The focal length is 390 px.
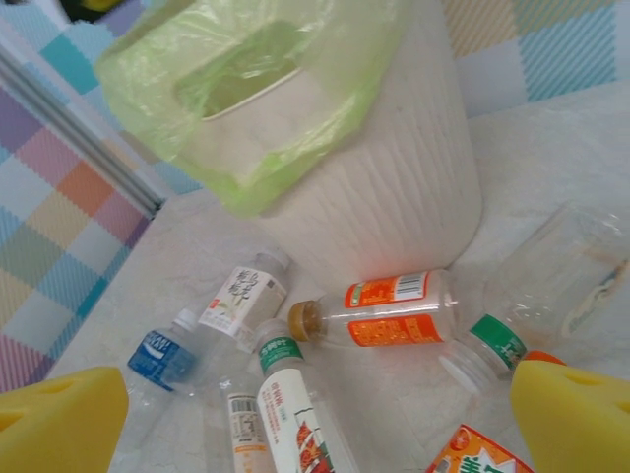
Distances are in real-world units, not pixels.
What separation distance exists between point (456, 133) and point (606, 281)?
15.2 centimetres

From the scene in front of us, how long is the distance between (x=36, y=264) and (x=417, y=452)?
730 mm

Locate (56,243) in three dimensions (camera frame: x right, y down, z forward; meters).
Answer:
(-0.489, 0.012, 0.739)

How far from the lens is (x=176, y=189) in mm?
859

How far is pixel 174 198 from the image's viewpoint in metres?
0.84

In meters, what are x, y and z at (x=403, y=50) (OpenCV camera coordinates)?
(0.058, -0.117, 0.240)

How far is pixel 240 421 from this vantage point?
320mm

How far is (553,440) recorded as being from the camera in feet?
0.26

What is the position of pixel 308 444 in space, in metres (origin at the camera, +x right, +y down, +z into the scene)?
(-0.001, 0.142, 0.265)

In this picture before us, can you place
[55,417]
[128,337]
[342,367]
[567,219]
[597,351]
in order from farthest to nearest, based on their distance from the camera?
[128,337] > [342,367] > [567,219] > [597,351] > [55,417]

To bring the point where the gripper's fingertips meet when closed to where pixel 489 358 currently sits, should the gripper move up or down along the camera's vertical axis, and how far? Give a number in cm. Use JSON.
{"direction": "down", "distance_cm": 4.7}

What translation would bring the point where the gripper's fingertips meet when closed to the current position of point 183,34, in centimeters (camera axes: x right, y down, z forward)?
(-6.7, -14.0, 10.5)

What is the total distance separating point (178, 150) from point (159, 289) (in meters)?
0.45

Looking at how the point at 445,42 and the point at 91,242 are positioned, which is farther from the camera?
the point at 91,242

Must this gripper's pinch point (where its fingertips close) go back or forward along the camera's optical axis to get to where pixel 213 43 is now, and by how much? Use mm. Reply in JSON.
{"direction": "forward", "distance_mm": 108}

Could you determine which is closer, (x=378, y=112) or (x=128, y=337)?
(x=378, y=112)

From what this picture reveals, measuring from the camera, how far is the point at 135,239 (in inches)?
34.72

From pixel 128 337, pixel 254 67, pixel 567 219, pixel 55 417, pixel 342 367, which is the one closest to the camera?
pixel 55 417

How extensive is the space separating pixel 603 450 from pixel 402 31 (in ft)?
0.75

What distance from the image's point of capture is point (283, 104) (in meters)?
0.23

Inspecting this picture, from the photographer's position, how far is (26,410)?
69mm

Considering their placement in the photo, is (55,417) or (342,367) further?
(342,367)

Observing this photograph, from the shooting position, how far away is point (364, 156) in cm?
26.7

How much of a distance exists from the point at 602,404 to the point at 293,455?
23.9 centimetres

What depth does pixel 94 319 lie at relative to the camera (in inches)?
26.26

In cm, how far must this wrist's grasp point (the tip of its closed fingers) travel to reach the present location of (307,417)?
21.0

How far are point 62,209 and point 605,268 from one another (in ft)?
2.79
